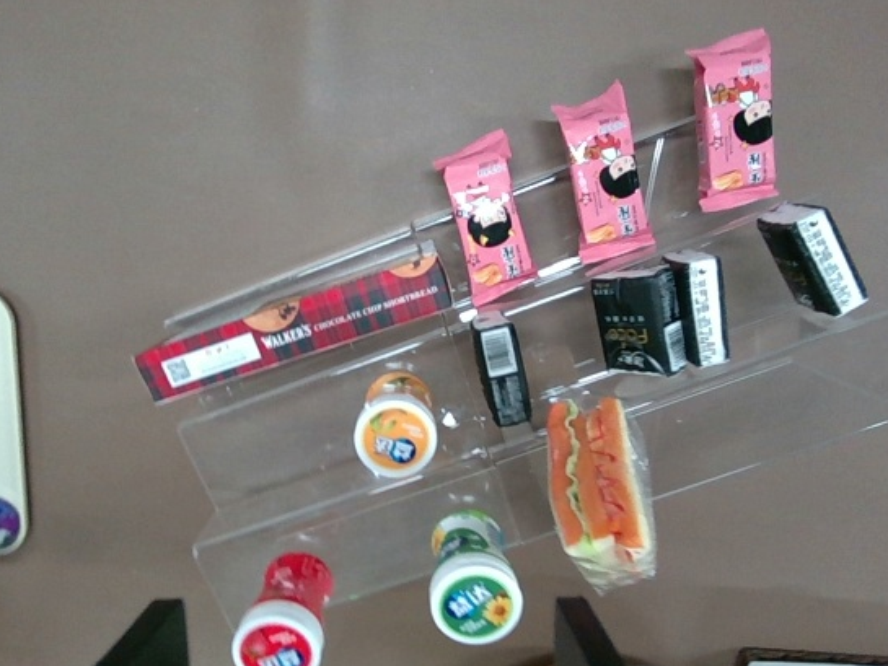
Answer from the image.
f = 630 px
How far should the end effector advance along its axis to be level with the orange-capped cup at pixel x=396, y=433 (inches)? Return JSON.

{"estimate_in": 10.3}

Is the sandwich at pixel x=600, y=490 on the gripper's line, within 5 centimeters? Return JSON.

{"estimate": false}

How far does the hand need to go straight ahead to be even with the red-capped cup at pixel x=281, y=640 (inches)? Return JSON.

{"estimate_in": 8.4}

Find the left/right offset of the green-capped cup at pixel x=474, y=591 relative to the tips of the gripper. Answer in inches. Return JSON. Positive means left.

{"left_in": -1.7}

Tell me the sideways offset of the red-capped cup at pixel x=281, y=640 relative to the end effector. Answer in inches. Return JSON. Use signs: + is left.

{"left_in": 2.9}

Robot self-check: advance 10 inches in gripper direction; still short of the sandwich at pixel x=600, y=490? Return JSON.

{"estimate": false}

